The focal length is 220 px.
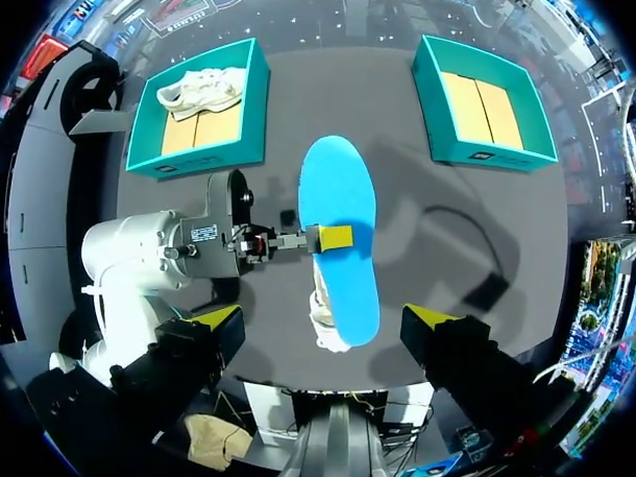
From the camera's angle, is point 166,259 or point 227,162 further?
point 227,162

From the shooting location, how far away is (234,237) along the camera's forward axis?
0.554 ft

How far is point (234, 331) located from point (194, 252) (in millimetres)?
135

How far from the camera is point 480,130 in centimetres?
42.7

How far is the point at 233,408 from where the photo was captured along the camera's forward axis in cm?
132.4

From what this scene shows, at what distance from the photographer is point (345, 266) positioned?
9.51 inches

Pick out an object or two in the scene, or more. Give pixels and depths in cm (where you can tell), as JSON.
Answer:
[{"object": "insole", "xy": [339, 183], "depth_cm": 24.1}, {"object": "shoe", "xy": [325, 322]}]

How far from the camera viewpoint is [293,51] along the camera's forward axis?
1.560 feet

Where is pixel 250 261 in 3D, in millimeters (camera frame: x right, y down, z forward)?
(-67, 23, 213)

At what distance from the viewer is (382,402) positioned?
760 mm

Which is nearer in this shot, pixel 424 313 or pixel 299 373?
pixel 424 313

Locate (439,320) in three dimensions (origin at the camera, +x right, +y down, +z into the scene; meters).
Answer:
(0.051, 0.036, 0.079)

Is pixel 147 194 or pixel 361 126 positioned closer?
pixel 361 126

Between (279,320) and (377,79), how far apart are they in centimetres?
67.2

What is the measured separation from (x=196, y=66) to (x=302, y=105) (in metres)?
0.330

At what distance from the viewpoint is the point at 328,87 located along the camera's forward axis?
1.555 feet

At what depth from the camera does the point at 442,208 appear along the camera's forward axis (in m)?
0.462

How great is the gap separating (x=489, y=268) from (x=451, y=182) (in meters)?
0.254
